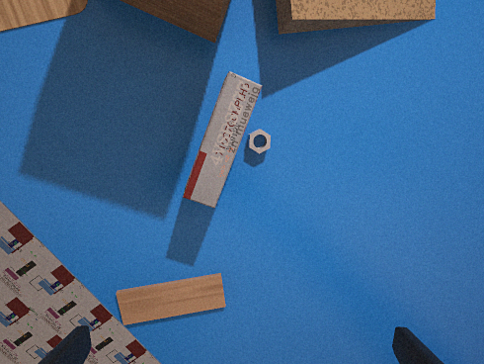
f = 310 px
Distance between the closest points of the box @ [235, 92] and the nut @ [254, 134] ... 0.7 centimeters
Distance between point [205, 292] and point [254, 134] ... 11.0 centimeters
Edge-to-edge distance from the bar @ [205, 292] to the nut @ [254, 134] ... 8.5 centimeters
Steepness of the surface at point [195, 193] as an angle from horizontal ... 0 deg
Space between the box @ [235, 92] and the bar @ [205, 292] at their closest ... 5.5 centimeters
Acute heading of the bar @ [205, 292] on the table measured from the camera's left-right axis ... 7 deg
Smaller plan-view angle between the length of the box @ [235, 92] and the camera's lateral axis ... 68 deg
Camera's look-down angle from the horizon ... 76 deg
